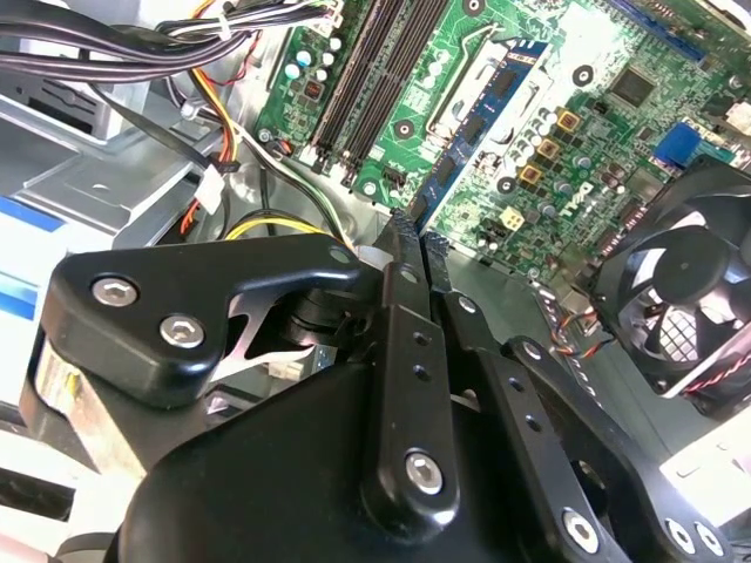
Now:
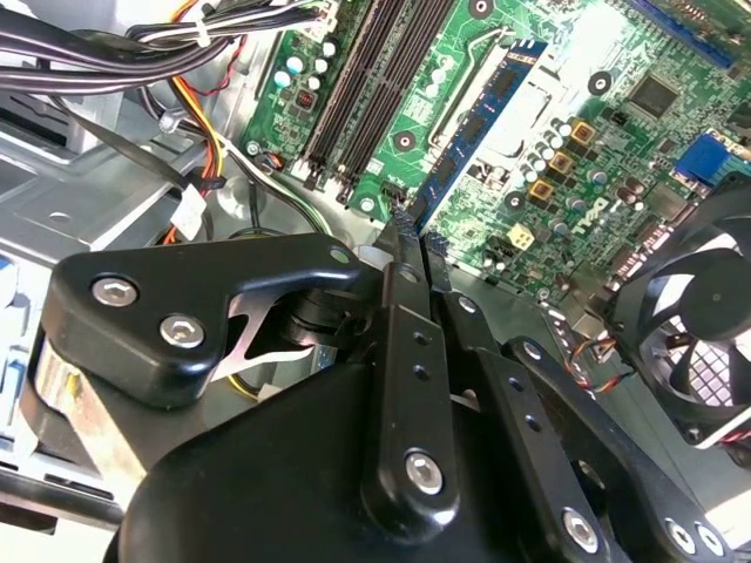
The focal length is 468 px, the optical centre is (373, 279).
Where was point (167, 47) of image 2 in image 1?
[192, 40]
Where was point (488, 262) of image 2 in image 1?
[482, 242]
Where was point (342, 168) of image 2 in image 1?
[346, 153]
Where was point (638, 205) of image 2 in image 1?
[620, 189]
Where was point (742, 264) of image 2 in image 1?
[708, 236]
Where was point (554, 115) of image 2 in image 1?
[541, 105]
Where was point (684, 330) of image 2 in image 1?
[660, 300]
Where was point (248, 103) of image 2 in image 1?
[260, 94]
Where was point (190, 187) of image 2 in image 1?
[211, 167]
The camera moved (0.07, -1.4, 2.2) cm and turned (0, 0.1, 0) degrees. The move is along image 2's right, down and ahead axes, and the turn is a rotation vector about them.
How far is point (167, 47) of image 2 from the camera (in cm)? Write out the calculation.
Match in image 1: (192, 40)
Lens distortion: small
Without the rotation = (192, 40) rotated by (0, -0.1, 0) degrees = (191, 40)
Disparity in x = 191 - 167 = 24 px
Pixels from centre = 191 - 373 = -182 px
Depth = (focal length · move right - pixels from centre · move ahead) / disparity = (468 · 0.07 - (-182) · 2.2) / 24 = (32.76 - (-400.4)) / 24 = 433.16 / 24 = 18.0 cm
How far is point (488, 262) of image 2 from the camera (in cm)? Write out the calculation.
Match in image 1: (482, 242)
Lens distortion: small
Without the rotation = (482, 242) rotated by (0, -0.1, 0) degrees = (481, 242)
Disparity in y = 242 - 262 = -20 px
Pixels from centre = 242 - 279 = -37 px
Depth = (focal length · move down - pixels from centre · move ahead) / disparity = (468 · (-1.4) - (-37) · 2.2) / (-20) = (-655.2 - (-81.4)) / (-20) = -573.8 / (-20) = 28.7 cm
